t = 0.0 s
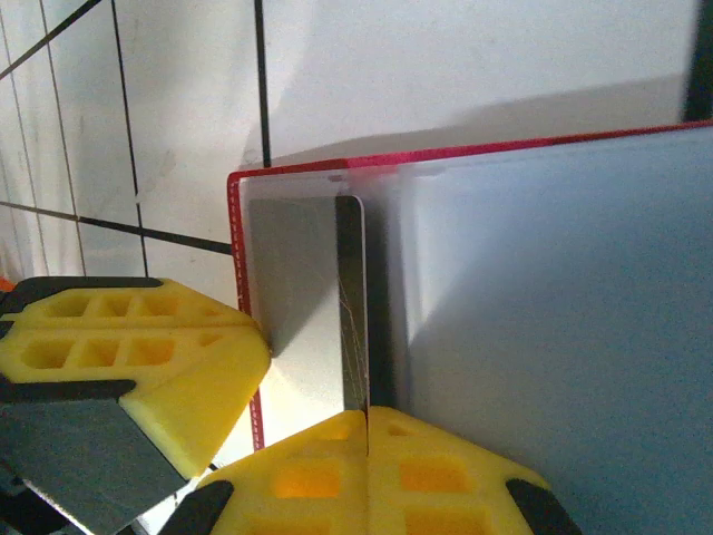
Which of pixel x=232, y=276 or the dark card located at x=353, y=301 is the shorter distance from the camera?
The dark card located at x=353, y=301.
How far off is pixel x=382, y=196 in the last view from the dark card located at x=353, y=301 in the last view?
Around 0.023 m.
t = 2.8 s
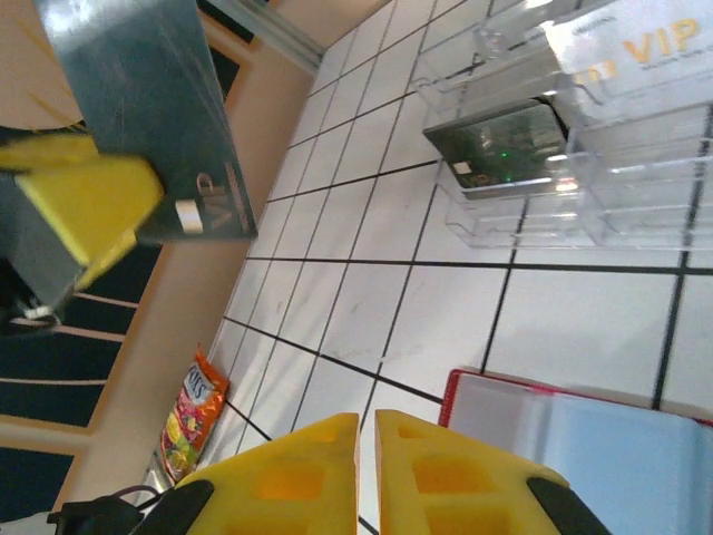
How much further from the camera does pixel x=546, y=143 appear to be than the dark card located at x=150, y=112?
Around 0.088 m.
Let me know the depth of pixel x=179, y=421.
Around 0.579 m.
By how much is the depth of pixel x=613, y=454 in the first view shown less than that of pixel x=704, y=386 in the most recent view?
0.121 m.
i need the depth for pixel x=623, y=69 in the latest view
Around 0.192 m.
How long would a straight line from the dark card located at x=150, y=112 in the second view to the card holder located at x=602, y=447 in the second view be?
Around 0.235 m.
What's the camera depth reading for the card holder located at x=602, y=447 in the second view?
Around 0.205 m.
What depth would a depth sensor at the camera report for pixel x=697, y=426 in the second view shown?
Around 0.180 m.
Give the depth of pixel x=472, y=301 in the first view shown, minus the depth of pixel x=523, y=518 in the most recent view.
0.027 m.
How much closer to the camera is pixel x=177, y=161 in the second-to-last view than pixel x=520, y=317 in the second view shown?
0.112 m.
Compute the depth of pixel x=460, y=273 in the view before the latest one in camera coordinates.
Around 0.081 m.
